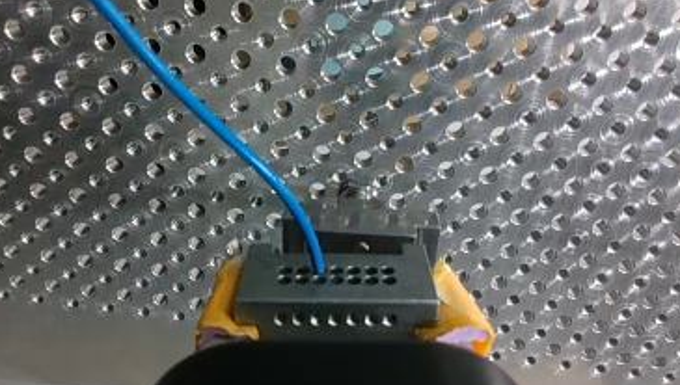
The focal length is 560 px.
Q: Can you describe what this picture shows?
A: A blue wire runs into one of the holes of a dark grey connector, which sits between yellow-orange padded pieces in front of a shiny metal surface full of holes.
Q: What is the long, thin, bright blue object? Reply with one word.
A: Wire
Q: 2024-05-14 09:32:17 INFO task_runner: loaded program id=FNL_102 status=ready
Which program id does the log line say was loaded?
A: Program id FNL_102
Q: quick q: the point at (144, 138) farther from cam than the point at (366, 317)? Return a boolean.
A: True
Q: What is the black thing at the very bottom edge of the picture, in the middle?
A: It is a smooth, black, rounded part, probably belonging to the gripper or camera mount.
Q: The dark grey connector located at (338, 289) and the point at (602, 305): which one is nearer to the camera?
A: The dark grey connector located at (338, 289).
